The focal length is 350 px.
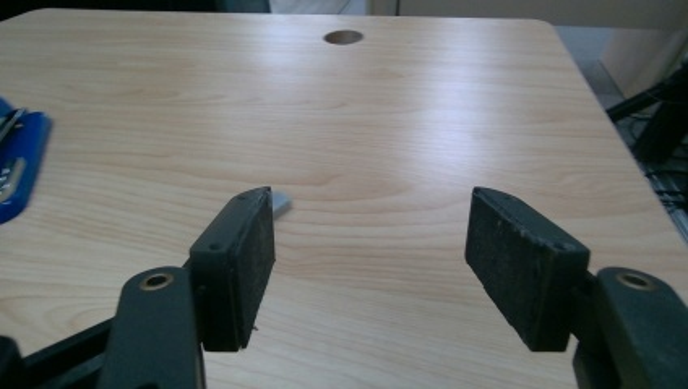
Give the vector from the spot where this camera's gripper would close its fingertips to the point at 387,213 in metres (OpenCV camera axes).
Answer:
(0.018, 0.003, 0.103)

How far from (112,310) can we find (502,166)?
24.8 centimetres

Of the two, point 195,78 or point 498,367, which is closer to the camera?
point 498,367

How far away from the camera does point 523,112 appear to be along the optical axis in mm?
289

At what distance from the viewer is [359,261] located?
191 millimetres

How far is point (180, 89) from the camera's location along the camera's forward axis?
0.348 metres

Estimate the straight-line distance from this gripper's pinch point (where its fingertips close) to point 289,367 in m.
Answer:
0.084

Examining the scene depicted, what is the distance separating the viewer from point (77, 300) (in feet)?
0.595

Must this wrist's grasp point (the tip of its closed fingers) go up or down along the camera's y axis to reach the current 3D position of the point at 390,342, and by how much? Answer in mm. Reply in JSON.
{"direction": "down", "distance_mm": 58}

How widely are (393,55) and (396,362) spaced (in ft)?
1.061

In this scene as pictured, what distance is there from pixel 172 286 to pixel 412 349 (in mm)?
121

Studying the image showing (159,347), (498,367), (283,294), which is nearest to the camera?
(159,347)

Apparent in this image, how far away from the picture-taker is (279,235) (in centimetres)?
20.7

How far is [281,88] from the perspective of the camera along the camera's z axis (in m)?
0.339

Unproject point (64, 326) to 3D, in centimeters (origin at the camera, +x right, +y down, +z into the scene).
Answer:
(-13.7, 6.5, 17.1)

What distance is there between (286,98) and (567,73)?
26.9cm

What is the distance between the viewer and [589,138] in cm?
26.0

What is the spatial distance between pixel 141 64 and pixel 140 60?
0.013 metres

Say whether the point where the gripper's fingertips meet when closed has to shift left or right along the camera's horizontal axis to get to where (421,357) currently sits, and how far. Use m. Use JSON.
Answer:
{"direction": "right", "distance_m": 0.025}

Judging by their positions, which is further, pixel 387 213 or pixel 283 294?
pixel 387 213

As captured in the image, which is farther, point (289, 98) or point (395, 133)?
point (289, 98)

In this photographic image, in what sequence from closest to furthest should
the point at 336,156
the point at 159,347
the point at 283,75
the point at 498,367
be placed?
1. the point at 159,347
2. the point at 498,367
3. the point at 336,156
4. the point at 283,75

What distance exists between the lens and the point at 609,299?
6.1cm

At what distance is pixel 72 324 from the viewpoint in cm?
17.2

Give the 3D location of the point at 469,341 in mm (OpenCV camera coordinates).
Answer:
(57, 66, 158)

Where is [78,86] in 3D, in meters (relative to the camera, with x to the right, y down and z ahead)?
(-0.276, -0.114, 0.366)

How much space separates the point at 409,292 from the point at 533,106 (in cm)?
21.4
